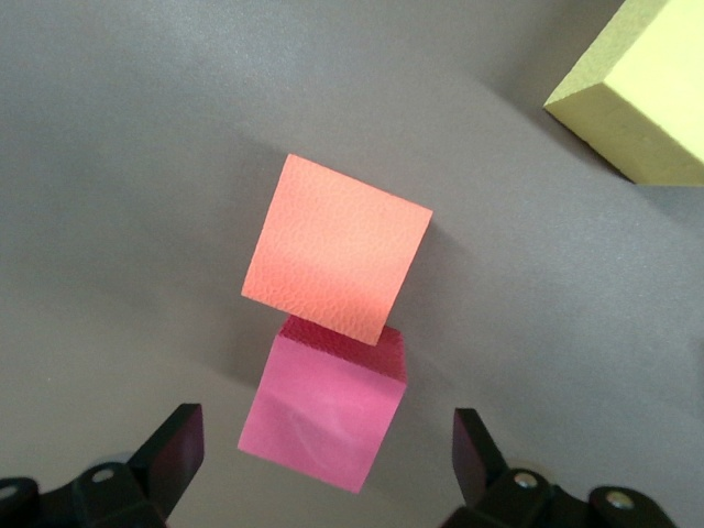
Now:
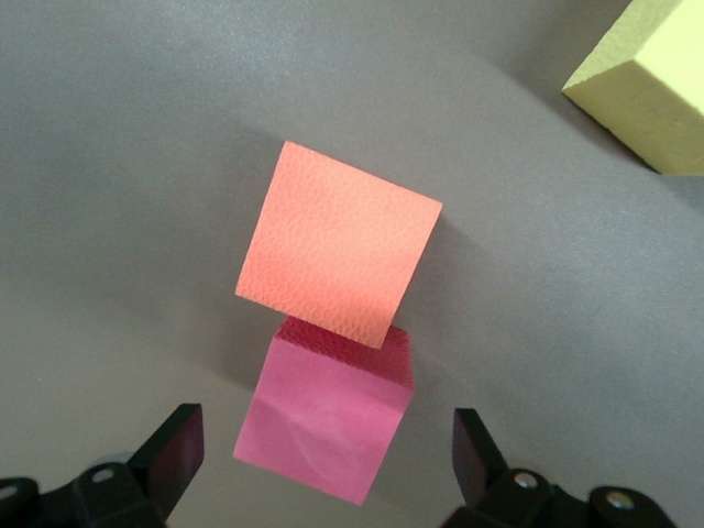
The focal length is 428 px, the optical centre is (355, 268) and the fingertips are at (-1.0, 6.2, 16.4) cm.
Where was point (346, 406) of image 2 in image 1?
[345, 400]
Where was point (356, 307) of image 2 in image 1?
[354, 307]
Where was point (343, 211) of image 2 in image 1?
[342, 218]
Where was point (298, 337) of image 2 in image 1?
[299, 335]
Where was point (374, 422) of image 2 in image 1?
[370, 415]
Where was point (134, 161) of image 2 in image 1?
[143, 170]
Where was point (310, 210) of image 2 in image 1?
[311, 217]
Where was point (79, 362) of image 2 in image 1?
[84, 362]
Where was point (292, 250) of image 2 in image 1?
[294, 254]
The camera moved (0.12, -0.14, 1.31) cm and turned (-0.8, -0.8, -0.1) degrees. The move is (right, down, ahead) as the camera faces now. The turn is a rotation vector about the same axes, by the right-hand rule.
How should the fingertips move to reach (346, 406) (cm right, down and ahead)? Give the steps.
Same point in image 1: (345, 400)
Lens distortion: small
With the camera's turn undone = (345, 400) rotated by (0.8, 0.8, 0.1) degrees = (351, 393)
Shift in y = 393 - 406 = -13 px
Pixels from centre = 393 - 268 = 125 px
Depth = (focal length · move down - pixels from centre · move ahead) / shift = (428 · (-0.14) - 125 · 1.31) / (-13) = (-59.92 - 163.75) / (-13) = -223.67 / (-13) = 17.2 cm
Right of the camera = (x - centre x) · depth / focal length = (346 - 355) · 17.2 / 428 = -0.4 cm
Down from the camera = (y - centre y) · depth / focal length = (406 - 268) · 17.2 / 428 = 5.5 cm
From the fingertips = (right, down, depth) - fingertips = (-0.4, 5.5, 17.2) - (-1.0, 6.2, 16.4) = (0.6, -0.7, 0.8) cm
If I closed now, would that point be between the fingertips? maybe
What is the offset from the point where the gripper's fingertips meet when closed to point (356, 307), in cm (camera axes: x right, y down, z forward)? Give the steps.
Same point in image 1: (354, 307)
Lens distortion: small
With the camera's turn undone = (354, 307) rotated by (0.8, 0.8, 0.1) degrees = (360, 301)
Shift in y = 301 - 307 = -6 px, too small to triangulate
Depth by eye ≈ 15.9 cm
Right of the camera = (x - centre x) · depth / focal length = (356 - 355) · 15.9 / 428 = 0.0 cm
Down from the camera = (y - centre y) · depth / focal length = (307 - 268) · 15.9 / 428 = 1.4 cm
From the fingertips = (right, down, depth) - fingertips = (0.0, 1.4, 15.9) - (-1.0, 6.2, 16.4) = (1.0, -4.8, -0.5) cm
If I closed now, would that point be between the fingertips? no
